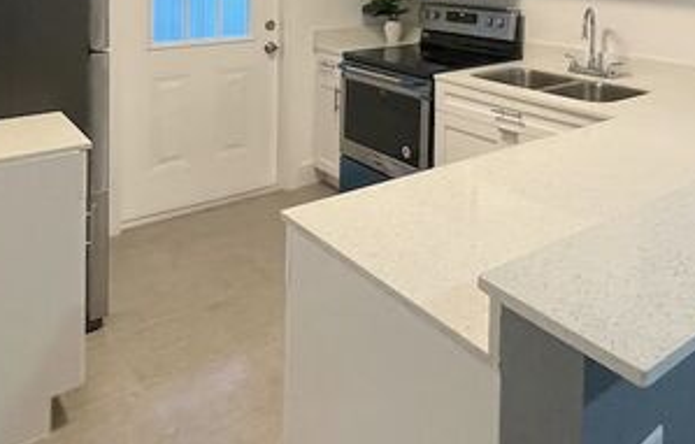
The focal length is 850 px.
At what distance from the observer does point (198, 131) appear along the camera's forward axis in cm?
501

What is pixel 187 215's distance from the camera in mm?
5021

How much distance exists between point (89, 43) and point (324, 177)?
228cm

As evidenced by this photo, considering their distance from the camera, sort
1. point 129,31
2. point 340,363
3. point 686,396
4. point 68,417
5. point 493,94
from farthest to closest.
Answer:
point 129,31, point 493,94, point 68,417, point 340,363, point 686,396

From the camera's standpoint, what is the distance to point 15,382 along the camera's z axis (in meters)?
2.61

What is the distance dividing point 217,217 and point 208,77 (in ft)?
2.59

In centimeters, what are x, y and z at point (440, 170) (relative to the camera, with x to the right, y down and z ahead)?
(23, -12, 204)

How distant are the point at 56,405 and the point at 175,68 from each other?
2460 mm

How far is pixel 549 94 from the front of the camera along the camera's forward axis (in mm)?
3511

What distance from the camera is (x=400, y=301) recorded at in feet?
4.40

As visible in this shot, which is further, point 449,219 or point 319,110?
point 319,110

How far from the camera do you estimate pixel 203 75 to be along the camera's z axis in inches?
196

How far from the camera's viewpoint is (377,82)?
448 cm

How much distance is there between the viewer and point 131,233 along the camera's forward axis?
473cm

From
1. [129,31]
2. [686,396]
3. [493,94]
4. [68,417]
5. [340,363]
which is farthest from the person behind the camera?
[129,31]

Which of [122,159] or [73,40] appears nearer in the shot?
[73,40]

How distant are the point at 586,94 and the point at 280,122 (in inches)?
84.5

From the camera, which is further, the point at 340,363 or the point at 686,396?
the point at 340,363

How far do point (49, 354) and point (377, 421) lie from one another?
5.06ft

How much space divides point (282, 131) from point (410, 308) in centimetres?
405

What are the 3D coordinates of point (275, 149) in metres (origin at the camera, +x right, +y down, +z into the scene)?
(-0.42, -0.44, 5.32)

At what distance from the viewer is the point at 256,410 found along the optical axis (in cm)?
278

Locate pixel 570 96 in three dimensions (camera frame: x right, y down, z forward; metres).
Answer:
(1.00, -0.56, 3.71)
